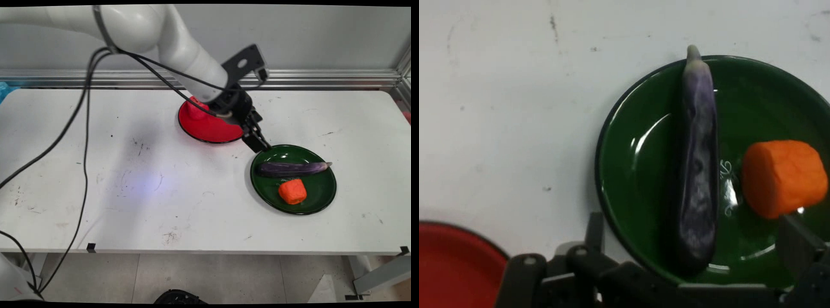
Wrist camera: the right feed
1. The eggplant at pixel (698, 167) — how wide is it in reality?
0.028 m
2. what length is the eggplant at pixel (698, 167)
0.180 m
